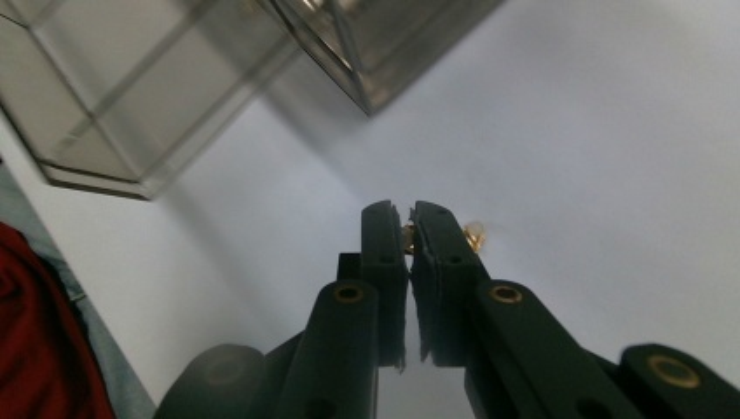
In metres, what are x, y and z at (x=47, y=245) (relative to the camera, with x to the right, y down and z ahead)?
(-0.266, 0.030, 0.312)

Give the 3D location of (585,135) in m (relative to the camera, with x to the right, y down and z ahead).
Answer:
(0.091, -0.031, 0.159)

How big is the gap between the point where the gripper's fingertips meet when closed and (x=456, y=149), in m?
0.07

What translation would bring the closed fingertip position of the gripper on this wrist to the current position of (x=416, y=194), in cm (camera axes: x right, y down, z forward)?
(1.2, -1.3, 5.5)

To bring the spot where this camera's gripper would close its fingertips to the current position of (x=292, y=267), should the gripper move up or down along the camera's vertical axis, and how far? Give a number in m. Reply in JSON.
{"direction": "down", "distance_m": 0.020}

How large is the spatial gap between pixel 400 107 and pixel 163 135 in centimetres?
10.3

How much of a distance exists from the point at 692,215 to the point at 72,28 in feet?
1.03

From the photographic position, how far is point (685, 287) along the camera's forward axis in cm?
14.6

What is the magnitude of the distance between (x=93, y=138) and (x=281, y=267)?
0.10m

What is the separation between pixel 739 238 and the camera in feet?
0.48

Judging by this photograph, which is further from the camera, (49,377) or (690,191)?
(49,377)

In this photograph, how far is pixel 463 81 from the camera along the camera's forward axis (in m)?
0.17

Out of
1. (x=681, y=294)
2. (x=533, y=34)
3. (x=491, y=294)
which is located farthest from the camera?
(x=533, y=34)

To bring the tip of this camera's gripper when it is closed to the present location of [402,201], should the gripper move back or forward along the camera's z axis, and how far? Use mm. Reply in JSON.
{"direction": "forward", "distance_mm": 55}

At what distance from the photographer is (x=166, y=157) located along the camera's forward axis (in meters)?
0.11

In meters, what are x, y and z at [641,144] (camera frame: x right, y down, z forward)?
(0.112, -0.027, 0.155)

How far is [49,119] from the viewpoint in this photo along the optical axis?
0.10 metres

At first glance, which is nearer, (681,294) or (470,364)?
(470,364)

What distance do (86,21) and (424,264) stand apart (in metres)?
0.24

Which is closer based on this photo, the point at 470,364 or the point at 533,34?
the point at 470,364

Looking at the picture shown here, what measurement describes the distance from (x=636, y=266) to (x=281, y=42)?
15.4cm

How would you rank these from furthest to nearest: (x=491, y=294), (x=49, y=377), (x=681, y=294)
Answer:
(x=49, y=377) → (x=681, y=294) → (x=491, y=294)

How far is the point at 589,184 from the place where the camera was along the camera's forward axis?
156 millimetres

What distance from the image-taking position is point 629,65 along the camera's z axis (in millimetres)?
160

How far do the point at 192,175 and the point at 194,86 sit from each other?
0.325 feet

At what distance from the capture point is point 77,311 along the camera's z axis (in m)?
0.31

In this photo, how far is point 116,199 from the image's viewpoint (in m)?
0.19
